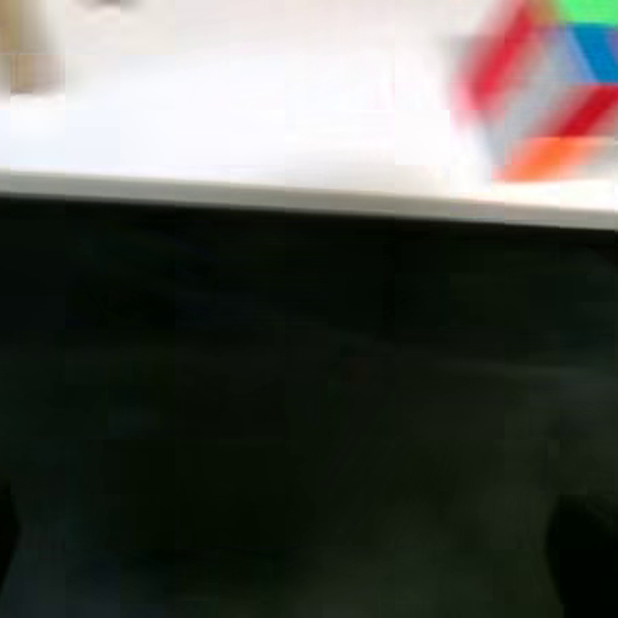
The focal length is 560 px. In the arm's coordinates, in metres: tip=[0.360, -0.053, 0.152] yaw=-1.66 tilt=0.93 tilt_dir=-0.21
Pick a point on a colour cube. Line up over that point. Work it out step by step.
Colour cube: at (587, 74)
Going straight down, the gripper lands at: (224, 530)
Gap right in the picture ~ 0.094 m
Gap up in the picture ~ 0.129 m
Picture right, in the arm's axes = (cos(yaw), sin(yaw)) = (cos(-1.66), sin(-1.66)) = (-0.089, -0.996)
Picture up, in the arm's axes = (-sin(yaw), cos(yaw)) = (0.996, -0.089)
Move = gap right * picture right + gap up * picture up = 0.094 * (-0.089, -0.996) + 0.129 * (0.996, -0.089) = (0.120, -0.105) m
New position = tip + move = (0.360, -0.053) + (0.120, -0.105) = (0.480, -0.158) m
Length of the move = sqrt(0.120**2 + (-0.105)**2) = 0.159 m
Lined up before the move (within 0.02 m)? 0.159 >= 0.02, so no
